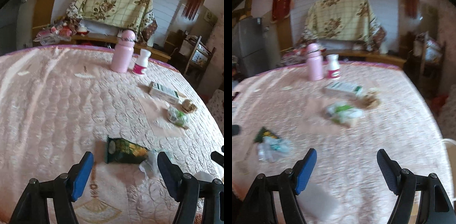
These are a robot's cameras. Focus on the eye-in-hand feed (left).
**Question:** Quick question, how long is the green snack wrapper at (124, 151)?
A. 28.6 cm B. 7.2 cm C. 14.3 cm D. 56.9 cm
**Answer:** B

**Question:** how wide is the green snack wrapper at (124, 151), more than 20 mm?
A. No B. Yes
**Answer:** B

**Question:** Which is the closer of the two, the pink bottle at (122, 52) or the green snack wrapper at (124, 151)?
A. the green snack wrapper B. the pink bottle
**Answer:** A

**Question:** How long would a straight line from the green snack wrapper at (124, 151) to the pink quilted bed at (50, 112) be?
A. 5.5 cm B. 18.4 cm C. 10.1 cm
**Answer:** B

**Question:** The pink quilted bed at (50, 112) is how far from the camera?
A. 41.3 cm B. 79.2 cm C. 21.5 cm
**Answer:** C

